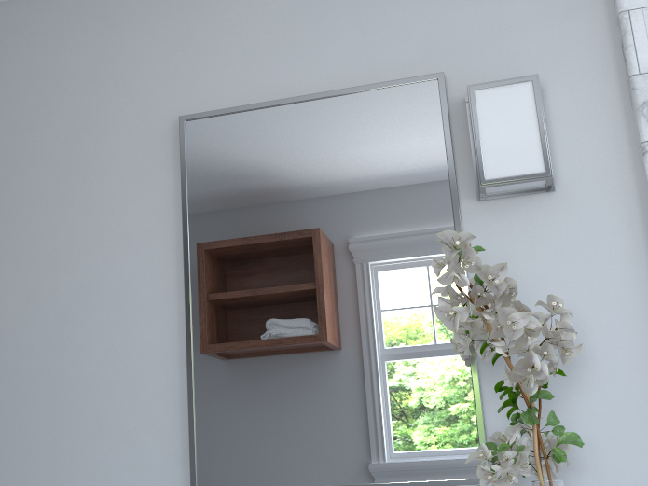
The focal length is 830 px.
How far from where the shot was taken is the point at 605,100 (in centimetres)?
198

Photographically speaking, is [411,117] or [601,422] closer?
[601,422]

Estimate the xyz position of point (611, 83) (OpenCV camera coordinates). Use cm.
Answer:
(67, -37, 199)

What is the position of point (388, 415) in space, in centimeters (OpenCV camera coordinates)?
(15, 39, 189)

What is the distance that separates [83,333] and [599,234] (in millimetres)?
1291

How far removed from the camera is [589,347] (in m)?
1.86

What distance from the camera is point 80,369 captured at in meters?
2.10

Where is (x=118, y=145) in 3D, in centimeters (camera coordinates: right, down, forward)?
(-56, -26, 223)

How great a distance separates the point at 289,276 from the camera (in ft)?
6.61

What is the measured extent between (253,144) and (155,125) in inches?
11.8

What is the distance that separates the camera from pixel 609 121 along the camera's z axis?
1.97m

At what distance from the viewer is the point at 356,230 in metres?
2.01

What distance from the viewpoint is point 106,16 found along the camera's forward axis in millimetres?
2332

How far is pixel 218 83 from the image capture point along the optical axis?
221 centimetres

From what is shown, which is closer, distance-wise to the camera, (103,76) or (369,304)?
(369,304)

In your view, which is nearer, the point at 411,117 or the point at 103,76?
the point at 411,117

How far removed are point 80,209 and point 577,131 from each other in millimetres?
1284

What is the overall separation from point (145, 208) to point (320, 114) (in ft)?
1.71

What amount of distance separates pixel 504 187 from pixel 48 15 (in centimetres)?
140

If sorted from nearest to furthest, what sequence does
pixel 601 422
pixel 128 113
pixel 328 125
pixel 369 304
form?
pixel 601 422, pixel 369 304, pixel 328 125, pixel 128 113

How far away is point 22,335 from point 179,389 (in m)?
0.47

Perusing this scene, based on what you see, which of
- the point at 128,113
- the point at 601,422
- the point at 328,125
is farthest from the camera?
the point at 128,113

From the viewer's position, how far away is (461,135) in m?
2.03
